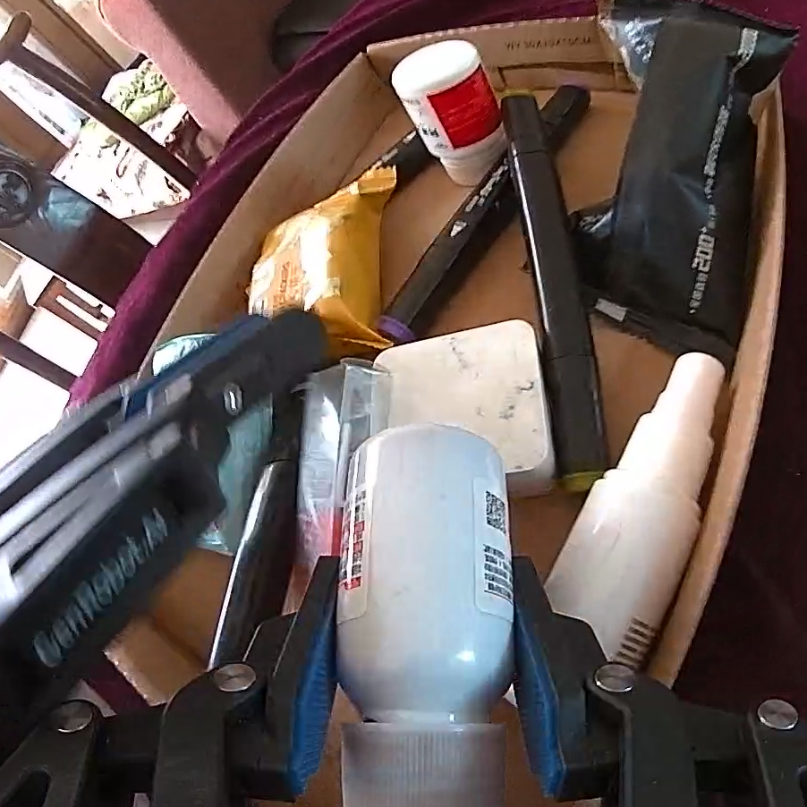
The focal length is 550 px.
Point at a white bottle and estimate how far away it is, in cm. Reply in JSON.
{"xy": [426, 569], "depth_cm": 9.1}
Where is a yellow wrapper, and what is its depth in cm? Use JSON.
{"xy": [316, 262], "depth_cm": 17.7}
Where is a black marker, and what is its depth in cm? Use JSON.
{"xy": [570, 363], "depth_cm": 14.0}
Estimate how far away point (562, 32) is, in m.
0.179
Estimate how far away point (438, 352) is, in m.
0.152
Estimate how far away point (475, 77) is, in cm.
16.2
